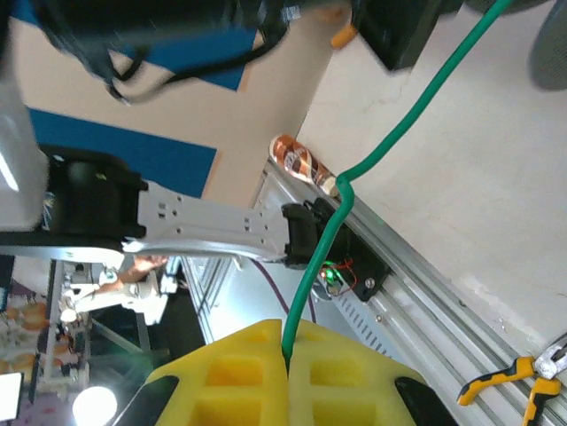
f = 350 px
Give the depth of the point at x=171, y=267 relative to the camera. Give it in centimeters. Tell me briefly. The z-distance from the camera to the point at x=171, y=267 is 127.0 centimeters.
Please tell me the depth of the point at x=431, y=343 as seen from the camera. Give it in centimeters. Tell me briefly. The z-distance from the camera to the point at x=431, y=343 is 42.2 centimeters.
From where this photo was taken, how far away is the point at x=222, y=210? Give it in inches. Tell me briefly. The camera sees the point at x=222, y=210 at a depth of 15.6 inches.
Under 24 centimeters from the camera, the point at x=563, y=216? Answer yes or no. no
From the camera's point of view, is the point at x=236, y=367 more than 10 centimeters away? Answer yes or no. no
